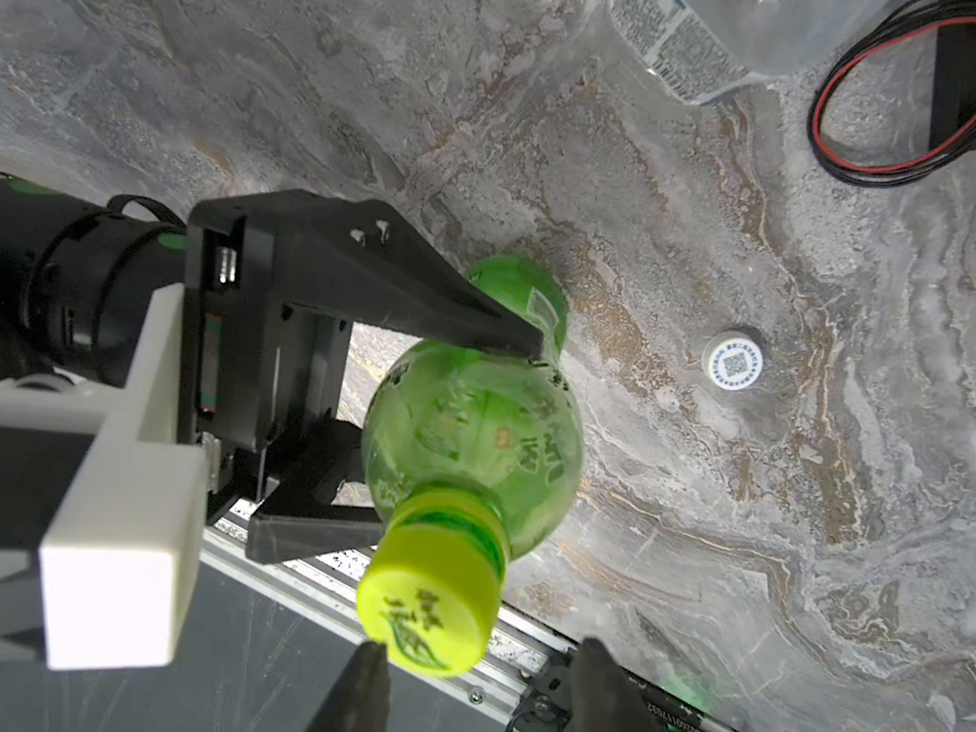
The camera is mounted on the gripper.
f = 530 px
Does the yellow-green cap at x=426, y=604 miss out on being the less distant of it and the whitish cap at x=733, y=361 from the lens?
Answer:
no
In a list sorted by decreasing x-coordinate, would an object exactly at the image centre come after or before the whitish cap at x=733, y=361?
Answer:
after
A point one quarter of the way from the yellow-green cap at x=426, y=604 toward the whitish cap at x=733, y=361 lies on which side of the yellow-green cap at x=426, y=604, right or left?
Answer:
right
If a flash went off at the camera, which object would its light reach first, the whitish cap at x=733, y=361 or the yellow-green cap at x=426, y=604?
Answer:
the yellow-green cap
